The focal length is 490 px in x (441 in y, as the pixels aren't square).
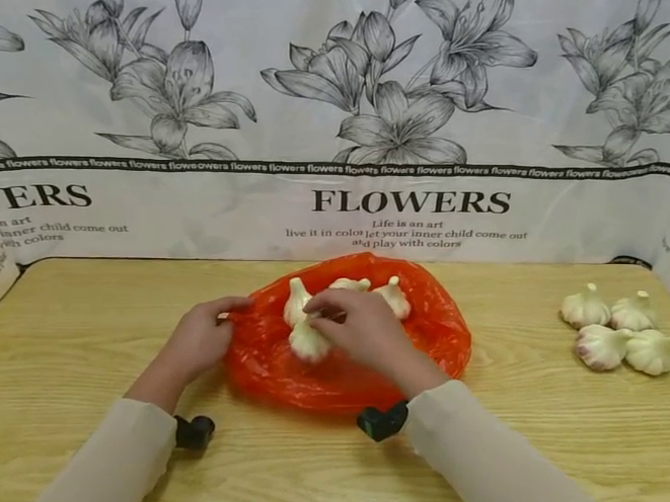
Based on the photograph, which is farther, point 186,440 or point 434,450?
point 186,440

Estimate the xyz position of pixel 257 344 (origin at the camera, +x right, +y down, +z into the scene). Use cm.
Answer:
(-9.3, 12.5, 61.2)

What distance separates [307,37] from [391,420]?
481 mm

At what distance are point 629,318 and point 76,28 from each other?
2.642 feet

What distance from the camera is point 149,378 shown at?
0.50 meters

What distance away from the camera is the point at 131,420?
1.511 ft

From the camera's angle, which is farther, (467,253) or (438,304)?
(467,253)

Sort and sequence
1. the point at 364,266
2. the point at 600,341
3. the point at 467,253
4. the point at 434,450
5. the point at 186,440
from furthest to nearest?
1. the point at 467,253
2. the point at 364,266
3. the point at 600,341
4. the point at 186,440
5. the point at 434,450

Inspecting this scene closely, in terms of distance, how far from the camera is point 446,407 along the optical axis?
1.445 ft

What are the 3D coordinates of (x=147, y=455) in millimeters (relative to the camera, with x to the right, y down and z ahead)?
(-163, 197, 458)

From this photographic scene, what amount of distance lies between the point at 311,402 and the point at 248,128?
0.39m

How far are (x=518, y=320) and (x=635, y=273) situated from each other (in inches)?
10.14

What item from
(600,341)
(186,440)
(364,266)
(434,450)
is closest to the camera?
(434,450)

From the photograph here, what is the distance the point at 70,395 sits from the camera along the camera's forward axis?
0.61 m

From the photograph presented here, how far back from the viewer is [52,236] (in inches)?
30.84

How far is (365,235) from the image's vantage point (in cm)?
76.6

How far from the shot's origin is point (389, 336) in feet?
1.60

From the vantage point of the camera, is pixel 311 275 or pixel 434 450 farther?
pixel 311 275

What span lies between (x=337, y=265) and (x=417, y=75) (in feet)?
1.00

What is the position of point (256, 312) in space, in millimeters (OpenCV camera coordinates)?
(-99, 85, 637)

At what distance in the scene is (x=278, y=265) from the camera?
2.602 ft

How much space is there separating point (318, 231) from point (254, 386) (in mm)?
289

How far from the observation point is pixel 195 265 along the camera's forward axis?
79.7cm
